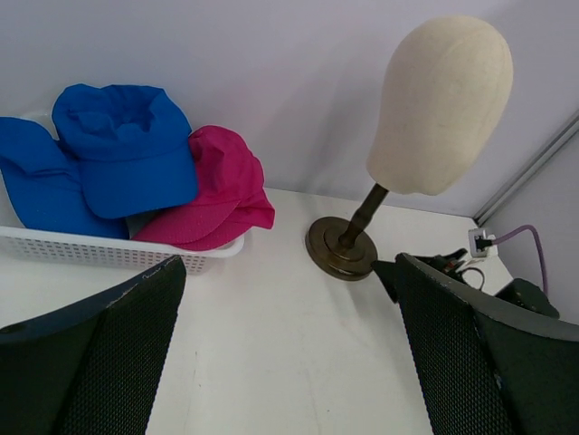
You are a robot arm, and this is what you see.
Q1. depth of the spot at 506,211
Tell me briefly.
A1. Roughly 0.996 m.

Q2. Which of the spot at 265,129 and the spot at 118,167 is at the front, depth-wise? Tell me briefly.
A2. That's the spot at 118,167.

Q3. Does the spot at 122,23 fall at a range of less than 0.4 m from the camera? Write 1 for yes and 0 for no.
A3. 0

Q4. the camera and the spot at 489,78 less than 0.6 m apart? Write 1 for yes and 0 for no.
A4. 1

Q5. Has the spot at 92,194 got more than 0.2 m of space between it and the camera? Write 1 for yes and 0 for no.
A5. 1

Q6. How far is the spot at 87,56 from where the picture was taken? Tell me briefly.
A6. Depth: 0.539 m.

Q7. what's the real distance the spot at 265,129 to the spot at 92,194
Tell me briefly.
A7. Roughly 0.339 m.

